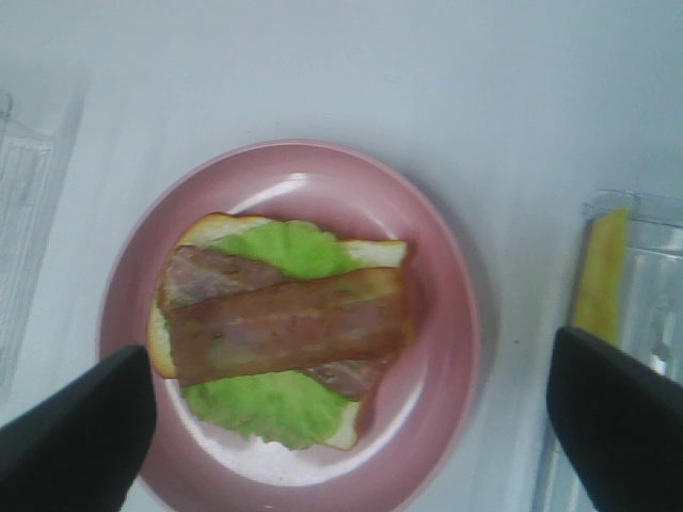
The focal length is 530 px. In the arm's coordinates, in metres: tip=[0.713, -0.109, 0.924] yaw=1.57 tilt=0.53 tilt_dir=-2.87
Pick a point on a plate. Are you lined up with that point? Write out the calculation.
Plate: pixel (200, 466)
Going straight down, the gripper lands at: (380, 343)
Gap right in the picture: about -0.098 m
Gap up in the picture: about -0.066 m
Picture right, in the arm's axes = (cos(yaw), sin(yaw)) = (cos(1.57), sin(1.57)) = (0.001, 1.000)
Picture up, in the arm's axes = (-sin(yaw), cos(yaw)) = (-1.000, 0.001)
Move = gap right * picture right + gap up * picture up = -0.098 * (0.001, 1.000) + (-0.066) * (-1.000, 0.001) = (0.066, -0.098) m
Goal = tip + move = (0.713, -0.109) + (0.066, -0.098) = (0.779, -0.207) m
Length of the move = sqrt(0.066^2 + (-0.098)^2) = 0.118 m
Lined up (within 0.02 m)? 0.118 >= 0.02, so no
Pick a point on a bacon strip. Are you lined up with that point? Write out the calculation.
Bacon strip: pixel (288, 325)
Going straight down, the gripper lands at: (380, 343)
Gap right in the picture: about -0.046 m
Gap up in the picture: about 0.008 m
Picture right, in the arm's axes = (cos(yaw), sin(yaw)) = (cos(1.57), sin(1.57)) = (0.001, 1.000)
Picture up, in the arm's axes = (-sin(yaw), cos(yaw)) = (-1.000, 0.001)
Move = gap right * picture right + gap up * picture up = -0.046 * (0.001, 1.000) + 0.008 * (-1.000, 0.001) = (-0.008, -0.046) m
Goal = tip + move = (0.713, -0.109) + (-0.008, -0.046) = (0.705, -0.155) m
Length of the move = sqrt((-0.008)^2 + (-0.046)^2) = 0.047 m
Lined up (within 0.02 m)? 0.047 >= 0.02, so no
